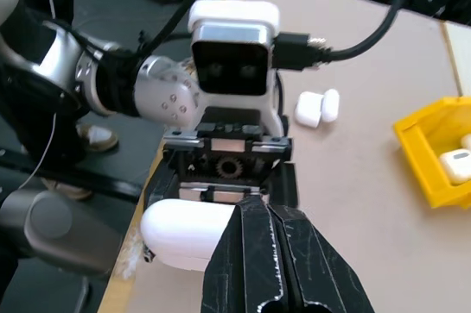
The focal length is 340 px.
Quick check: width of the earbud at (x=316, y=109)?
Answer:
~2.1in
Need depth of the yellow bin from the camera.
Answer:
~17.1in
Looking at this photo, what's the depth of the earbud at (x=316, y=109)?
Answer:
~16.9in
